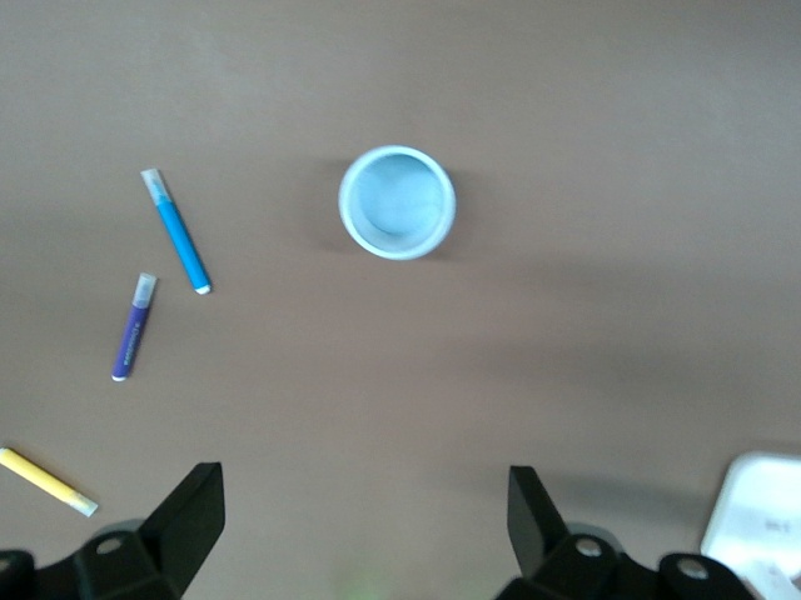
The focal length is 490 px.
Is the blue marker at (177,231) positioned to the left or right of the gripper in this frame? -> left
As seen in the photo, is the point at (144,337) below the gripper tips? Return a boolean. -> false
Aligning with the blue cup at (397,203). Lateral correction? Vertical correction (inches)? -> 0.3 to the right, 4.7 up
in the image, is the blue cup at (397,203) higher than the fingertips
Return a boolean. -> true
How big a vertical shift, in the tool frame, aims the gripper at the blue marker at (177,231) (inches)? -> 3.6 up
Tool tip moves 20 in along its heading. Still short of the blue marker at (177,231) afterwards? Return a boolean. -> false
